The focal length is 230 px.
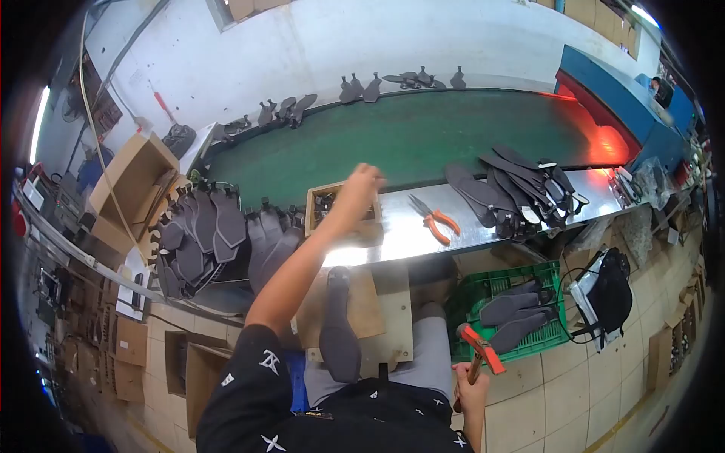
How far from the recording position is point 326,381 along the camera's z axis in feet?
1.754

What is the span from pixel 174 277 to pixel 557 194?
1.128 m

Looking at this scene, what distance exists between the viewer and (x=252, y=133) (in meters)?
0.956

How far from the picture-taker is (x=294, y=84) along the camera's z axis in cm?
145.9

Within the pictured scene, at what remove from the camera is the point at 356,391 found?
1.442 ft

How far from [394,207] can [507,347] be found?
1.855 ft

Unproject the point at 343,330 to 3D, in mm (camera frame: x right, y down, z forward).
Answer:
(-47, 193, 436)

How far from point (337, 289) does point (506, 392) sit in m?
1.199

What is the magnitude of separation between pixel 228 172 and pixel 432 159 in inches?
33.93

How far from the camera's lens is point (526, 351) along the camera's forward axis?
54.0 cm

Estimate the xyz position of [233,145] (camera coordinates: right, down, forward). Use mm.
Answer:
(-679, -447, 974)

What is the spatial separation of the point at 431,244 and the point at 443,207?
104mm

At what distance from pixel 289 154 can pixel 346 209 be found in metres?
0.547

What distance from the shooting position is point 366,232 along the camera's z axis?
1.764ft

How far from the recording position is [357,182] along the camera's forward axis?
17.28 inches

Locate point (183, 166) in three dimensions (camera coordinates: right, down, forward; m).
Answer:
(-0.996, -0.365, 0.923)

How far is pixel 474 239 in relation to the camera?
524 mm

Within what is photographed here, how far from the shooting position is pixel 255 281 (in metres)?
0.505
